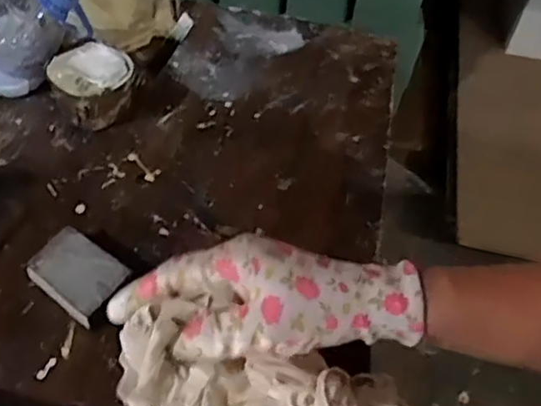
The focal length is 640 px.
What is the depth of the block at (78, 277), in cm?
49.1
